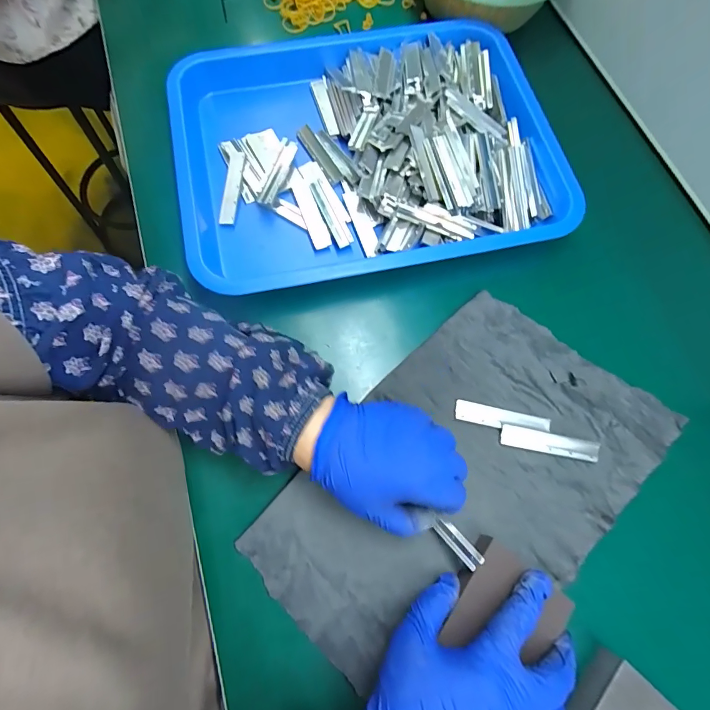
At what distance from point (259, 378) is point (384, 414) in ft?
0.311

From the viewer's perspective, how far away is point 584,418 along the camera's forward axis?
1.158 ft

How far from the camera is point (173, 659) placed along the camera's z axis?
22.0cm

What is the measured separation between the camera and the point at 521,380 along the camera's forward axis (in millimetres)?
364

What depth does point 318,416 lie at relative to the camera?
0.268 meters

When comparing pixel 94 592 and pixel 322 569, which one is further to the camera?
pixel 322 569

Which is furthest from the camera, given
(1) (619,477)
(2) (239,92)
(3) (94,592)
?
(2) (239,92)

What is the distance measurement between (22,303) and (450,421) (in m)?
0.317

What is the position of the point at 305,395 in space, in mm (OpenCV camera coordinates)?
(-35, 29, 274)

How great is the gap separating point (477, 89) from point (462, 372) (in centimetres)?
32.6

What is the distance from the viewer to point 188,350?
0.269m

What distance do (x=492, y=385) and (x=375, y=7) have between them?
20.54 inches

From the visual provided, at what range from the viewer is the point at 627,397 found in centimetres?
36.7

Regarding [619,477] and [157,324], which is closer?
[157,324]

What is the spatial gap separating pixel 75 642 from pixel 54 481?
77mm

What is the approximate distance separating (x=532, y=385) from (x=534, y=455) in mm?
62

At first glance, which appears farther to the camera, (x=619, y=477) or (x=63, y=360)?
(x=619, y=477)

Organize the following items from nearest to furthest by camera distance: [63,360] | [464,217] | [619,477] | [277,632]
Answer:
[63,360]
[277,632]
[619,477]
[464,217]

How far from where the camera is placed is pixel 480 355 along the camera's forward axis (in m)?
0.368

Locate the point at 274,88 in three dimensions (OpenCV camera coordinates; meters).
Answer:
(-0.096, -0.317, 0.455)

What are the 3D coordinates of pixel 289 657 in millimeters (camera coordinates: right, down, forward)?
(-49, 223, 286)

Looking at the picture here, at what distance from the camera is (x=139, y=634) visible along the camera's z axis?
203 millimetres

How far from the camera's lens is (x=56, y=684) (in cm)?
17.0
